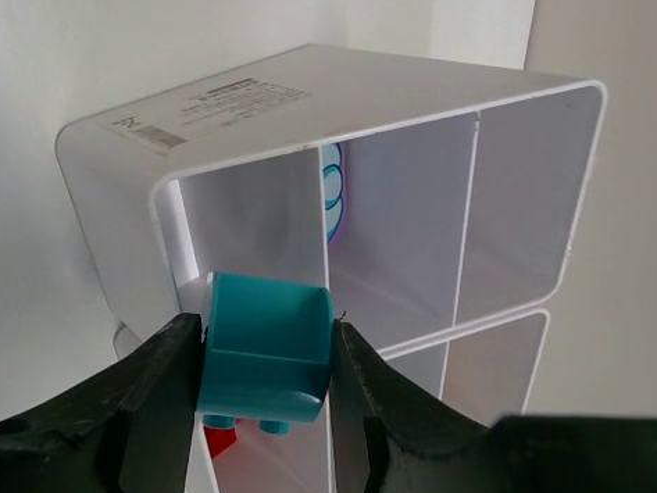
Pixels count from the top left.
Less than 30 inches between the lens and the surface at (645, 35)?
yes
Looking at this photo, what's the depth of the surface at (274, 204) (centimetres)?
19.1 centimetres
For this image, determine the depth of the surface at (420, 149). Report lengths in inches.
7.9 inches
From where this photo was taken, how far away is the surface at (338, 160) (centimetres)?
22.3 centimetres
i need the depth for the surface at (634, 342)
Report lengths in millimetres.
475 millimetres
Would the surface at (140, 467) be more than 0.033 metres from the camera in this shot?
yes
